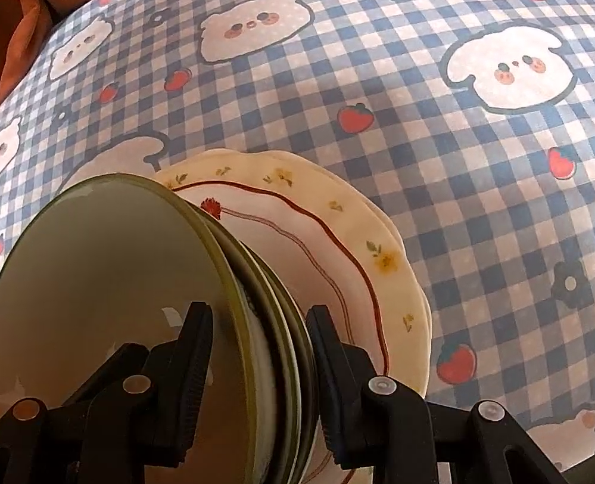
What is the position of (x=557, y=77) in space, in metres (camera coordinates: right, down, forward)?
(0.196, -0.115, 0.200)

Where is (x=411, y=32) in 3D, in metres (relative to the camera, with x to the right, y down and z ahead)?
(0.090, -0.154, 0.234)

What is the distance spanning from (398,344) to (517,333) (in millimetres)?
84

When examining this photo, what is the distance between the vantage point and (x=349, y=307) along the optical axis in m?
0.150

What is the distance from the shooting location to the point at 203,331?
99 millimetres

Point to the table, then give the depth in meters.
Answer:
(527, 185), 0.190 meters

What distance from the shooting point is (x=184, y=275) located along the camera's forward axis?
117 mm

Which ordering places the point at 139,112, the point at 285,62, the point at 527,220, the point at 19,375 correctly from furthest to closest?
the point at 139,112 > the point at 285,62 > the point at 527,220 > the point at 19,375

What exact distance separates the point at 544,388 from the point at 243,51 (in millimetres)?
313

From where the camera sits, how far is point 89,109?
29.0cm

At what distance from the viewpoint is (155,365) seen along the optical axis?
0.084 metres

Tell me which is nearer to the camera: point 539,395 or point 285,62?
point 539,395

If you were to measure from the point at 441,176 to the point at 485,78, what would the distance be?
3.39 inches

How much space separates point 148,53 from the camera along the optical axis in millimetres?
289

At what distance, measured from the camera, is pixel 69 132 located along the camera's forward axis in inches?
11.34

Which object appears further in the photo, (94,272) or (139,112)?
(139,112)

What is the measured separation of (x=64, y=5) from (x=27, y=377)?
487 mm

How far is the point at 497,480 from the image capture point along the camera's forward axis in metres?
0.052
